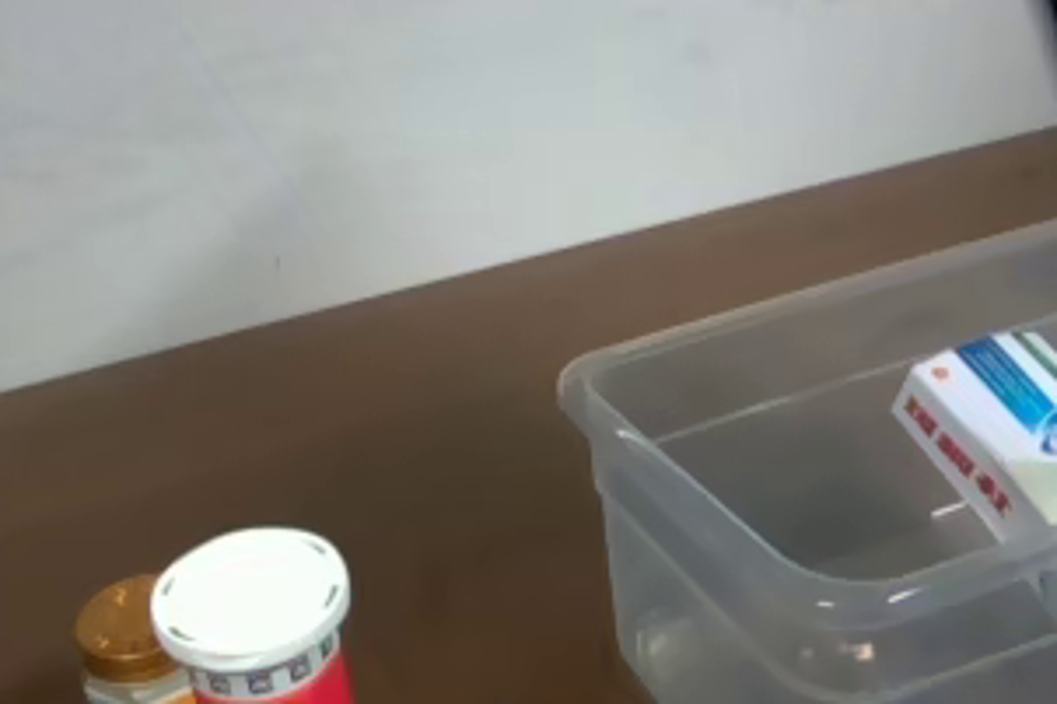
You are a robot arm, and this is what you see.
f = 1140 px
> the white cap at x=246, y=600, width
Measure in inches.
approx. 1.2in
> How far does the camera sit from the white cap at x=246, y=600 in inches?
approx. 7.2in
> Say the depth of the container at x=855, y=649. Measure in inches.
approx. 9.6in
